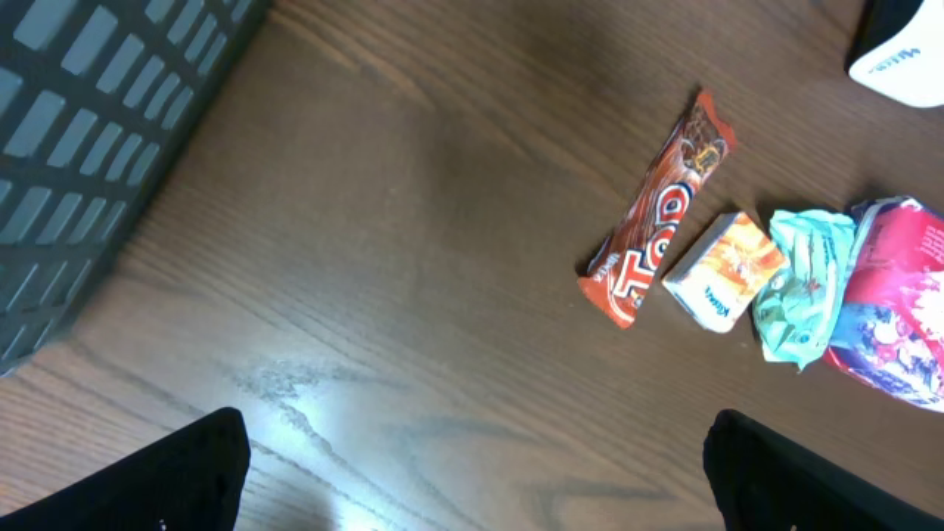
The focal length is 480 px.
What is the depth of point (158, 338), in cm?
30.6
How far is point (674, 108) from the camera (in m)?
0.36
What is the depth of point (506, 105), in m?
0.34
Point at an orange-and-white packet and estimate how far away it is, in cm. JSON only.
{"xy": [617, 279], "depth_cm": 32.5}
